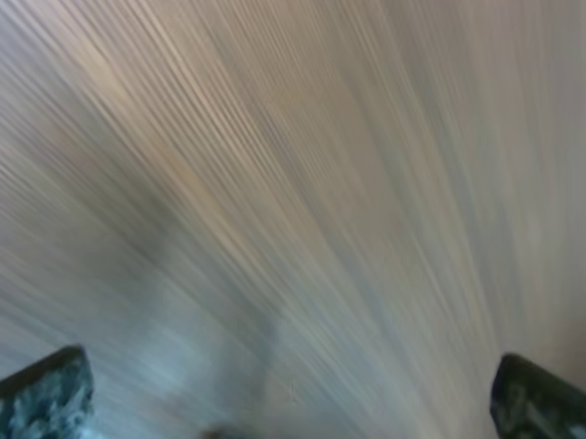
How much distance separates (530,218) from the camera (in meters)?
0.385

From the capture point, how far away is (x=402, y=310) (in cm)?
29.6

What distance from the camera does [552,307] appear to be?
0.490 meters

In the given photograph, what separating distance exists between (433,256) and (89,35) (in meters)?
0.245

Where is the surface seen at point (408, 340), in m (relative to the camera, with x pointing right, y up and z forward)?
(0.083, -0.086, 0.312)

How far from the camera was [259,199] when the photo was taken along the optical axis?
196mm

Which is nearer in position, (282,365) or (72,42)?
(72,42)

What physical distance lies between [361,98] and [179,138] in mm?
98

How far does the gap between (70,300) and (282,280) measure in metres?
0.097

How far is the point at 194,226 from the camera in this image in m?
0.180

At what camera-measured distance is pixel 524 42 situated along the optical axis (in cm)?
29.8

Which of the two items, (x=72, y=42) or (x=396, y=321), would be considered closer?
(x=72, y=42)

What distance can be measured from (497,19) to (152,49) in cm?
22.4

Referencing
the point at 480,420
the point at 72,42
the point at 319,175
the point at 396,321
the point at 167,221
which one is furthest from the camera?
the point at 480,420

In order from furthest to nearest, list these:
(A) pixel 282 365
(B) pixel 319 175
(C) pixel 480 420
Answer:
(C) pixel 480 420
(A) pixel 282 365
(B) pixel 319 175

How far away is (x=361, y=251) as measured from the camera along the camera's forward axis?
25.2 centimetres

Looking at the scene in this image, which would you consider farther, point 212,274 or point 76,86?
point 212,274

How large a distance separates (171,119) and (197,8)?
4.0cm

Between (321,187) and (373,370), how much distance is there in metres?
0.147

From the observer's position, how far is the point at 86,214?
6.01 inches

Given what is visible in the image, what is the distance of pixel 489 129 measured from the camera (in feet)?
0.986

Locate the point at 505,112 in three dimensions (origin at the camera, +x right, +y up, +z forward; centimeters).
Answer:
(15.1, 7.6, 30.8)

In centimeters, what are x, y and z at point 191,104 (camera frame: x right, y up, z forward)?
(-3.8, 4.3, 16.5)
